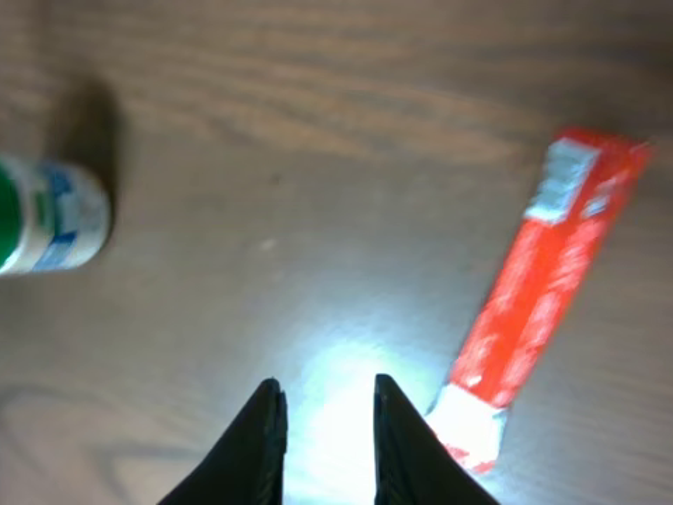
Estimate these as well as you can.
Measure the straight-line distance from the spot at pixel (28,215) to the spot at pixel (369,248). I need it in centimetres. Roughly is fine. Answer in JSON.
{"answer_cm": 18}
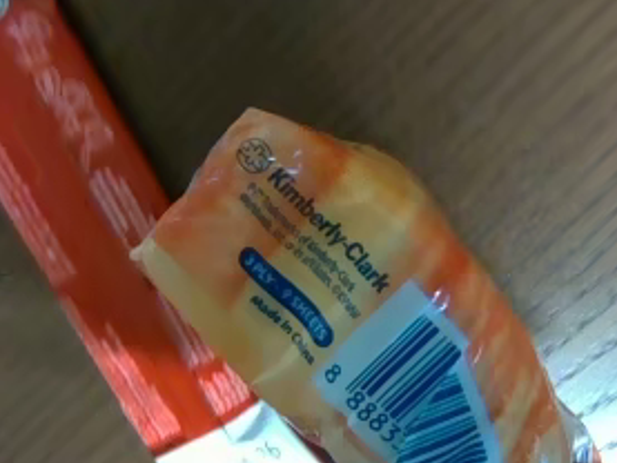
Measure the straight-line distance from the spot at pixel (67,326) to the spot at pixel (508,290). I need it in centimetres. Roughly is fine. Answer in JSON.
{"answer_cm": 10}
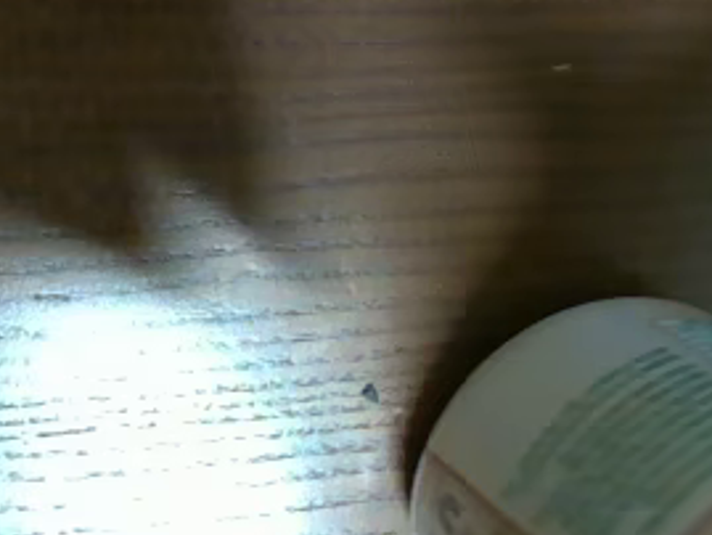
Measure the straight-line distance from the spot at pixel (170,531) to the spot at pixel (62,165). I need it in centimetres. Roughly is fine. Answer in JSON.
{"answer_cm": 6}
